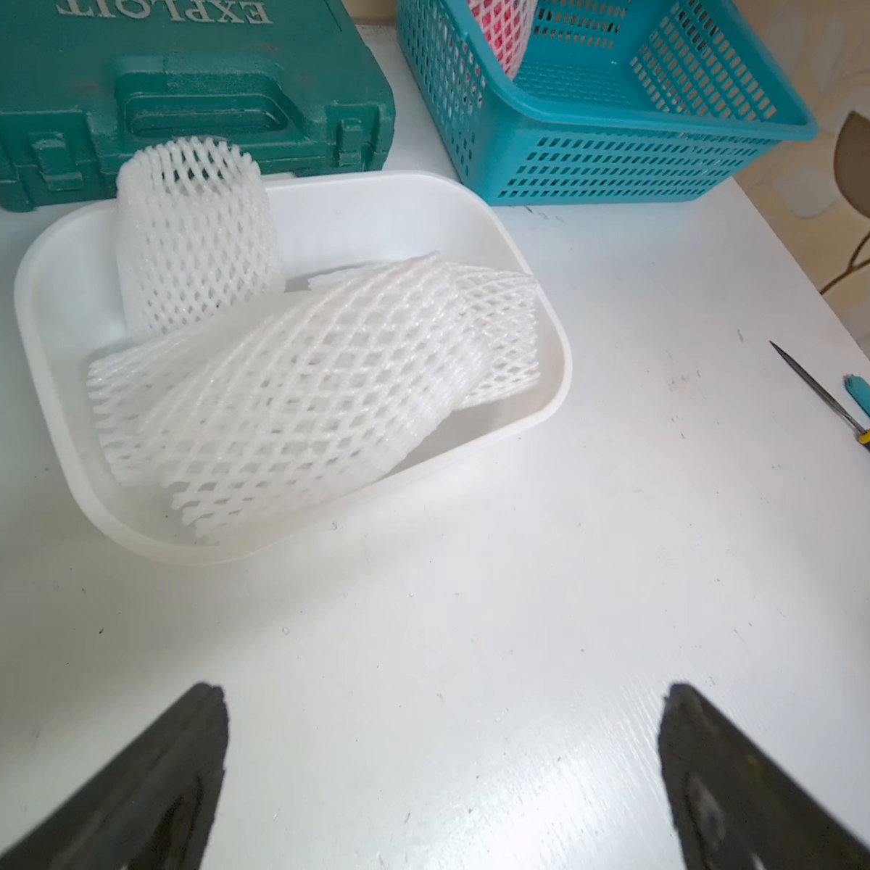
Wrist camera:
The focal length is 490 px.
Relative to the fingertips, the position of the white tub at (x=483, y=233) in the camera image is higher.
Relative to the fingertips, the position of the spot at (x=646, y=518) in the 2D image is higher.
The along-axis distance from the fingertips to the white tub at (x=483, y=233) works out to 25 centimetres.
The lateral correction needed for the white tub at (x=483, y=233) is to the right.
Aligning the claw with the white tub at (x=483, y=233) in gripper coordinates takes 2 centimetres to the right and 6 centimetres up.
